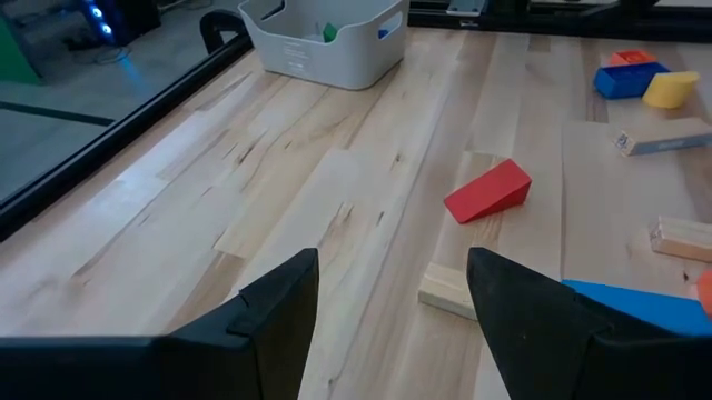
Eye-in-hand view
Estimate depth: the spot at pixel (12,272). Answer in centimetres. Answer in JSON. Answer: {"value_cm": 29.0}
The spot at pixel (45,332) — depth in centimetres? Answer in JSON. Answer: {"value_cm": 25.0}
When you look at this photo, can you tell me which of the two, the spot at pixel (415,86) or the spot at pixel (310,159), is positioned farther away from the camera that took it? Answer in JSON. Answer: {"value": "spot at pixel (415,86)"}
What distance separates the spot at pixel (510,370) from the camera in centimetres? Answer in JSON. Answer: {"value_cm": 8.3}
